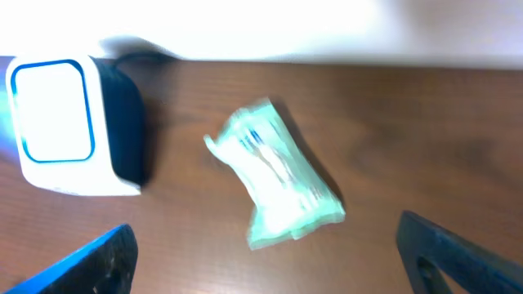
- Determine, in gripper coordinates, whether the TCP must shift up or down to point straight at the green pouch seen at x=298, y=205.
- down
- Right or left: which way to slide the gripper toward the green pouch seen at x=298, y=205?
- right
